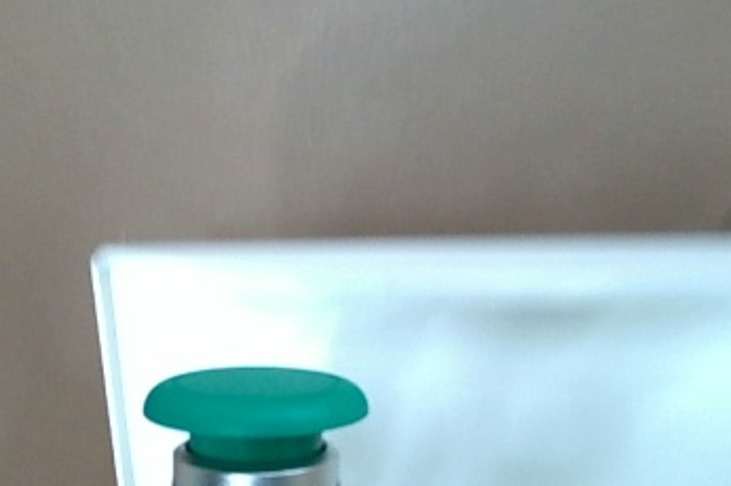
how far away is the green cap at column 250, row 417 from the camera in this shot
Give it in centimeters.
13
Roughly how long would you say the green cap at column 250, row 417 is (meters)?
0.03
